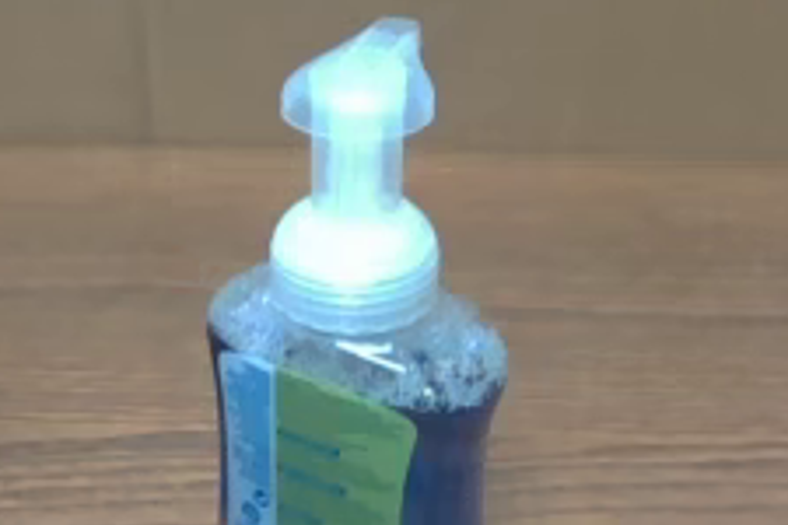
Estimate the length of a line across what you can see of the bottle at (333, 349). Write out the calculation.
Real size ≈ 7.4 cm
Endpoints: (213, 355), (500, 343)
Size in pixels = sqrt((500 - 213)^2 + (355 - 343)^2) = 287 px
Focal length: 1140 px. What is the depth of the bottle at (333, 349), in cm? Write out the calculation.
Depth = focal length * real size / size in pixels = 1140 * 7.4 / 287 = 29.4 cm
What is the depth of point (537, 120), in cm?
62.7
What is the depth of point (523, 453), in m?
0.399
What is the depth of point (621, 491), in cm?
38.0
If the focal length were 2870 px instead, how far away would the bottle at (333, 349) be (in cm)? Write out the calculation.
Depth = focal length * real size / size in pixels = 2870 * 7.4 / 287 = 74.0 cm
